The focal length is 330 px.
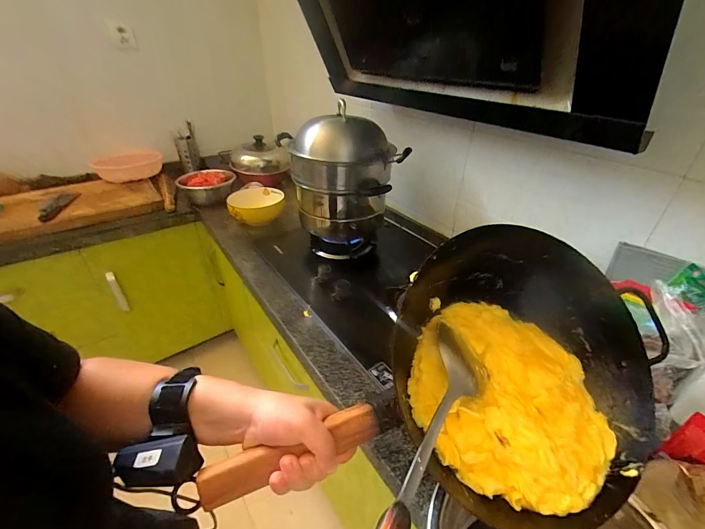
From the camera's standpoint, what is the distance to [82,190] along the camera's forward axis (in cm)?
129.3

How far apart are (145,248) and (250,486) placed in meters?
1.39

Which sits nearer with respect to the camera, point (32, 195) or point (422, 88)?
point (422, 88)

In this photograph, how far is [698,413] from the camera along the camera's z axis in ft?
1.42

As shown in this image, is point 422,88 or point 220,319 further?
point 220,319

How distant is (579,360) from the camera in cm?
43.6

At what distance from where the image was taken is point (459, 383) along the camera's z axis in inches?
13.99

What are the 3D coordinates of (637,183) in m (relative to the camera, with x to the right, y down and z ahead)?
(0.519, -0.148, 0.598)

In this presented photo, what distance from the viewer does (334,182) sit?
859mm

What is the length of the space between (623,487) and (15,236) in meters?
1.61

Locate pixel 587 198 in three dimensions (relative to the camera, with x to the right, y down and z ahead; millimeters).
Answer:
(505, -142, 705)

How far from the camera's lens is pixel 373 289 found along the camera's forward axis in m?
0.83

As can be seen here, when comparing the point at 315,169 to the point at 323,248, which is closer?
the point at 315,169

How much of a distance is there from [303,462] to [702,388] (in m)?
0.53

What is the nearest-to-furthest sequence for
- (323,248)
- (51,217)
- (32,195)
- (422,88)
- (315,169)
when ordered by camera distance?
1. (422,88)
2. (315,169)
3. (323,248)
4. (51,217)
5. (32,195)

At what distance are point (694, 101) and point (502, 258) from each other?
398 millimetres

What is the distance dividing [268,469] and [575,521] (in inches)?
12.23

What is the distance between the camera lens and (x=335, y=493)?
0.93 metres

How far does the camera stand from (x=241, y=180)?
1.48m

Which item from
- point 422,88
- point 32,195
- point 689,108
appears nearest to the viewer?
point 689,108

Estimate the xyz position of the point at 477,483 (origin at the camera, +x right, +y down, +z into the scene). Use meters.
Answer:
(0.130, 0.228, 0.343)

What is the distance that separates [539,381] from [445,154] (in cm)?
68.4

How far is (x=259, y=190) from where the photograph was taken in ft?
4.13
